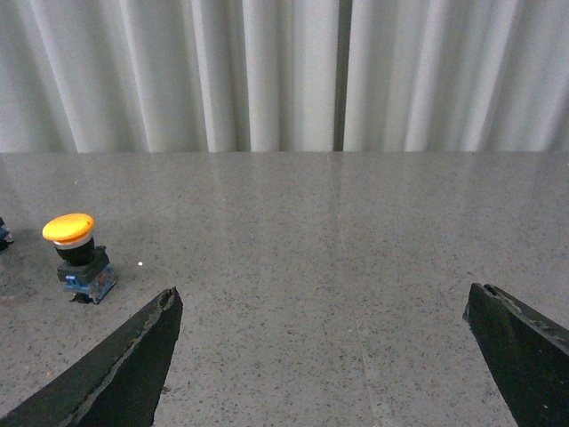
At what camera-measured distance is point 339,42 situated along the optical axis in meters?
0.593

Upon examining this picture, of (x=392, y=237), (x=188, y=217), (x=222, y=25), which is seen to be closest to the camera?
(x=392, y=237)

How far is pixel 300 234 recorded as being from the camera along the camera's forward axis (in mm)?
420

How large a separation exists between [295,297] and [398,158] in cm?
40.3

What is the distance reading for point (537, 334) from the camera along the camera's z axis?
0.247ft

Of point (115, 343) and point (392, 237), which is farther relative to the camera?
point (392, 237)

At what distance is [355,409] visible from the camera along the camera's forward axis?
0.773ft

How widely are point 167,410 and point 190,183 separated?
0.368 meters

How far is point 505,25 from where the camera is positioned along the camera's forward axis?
1.847ft

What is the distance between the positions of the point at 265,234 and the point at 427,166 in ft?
1.107

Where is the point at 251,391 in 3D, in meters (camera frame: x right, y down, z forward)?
(-0.024, 0.122, 0.248)

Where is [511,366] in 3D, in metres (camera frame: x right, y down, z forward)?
(0.054, 0.036, 0.083)

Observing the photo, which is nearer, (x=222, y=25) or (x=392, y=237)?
(x=392, y=237)

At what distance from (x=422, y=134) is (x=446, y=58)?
0.437 feet

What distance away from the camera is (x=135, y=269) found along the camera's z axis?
1.191ft

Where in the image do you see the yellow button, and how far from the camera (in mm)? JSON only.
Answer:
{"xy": [76, 258], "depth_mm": 299}

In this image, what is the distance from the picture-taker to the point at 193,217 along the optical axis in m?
0.456

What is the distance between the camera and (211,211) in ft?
1.544
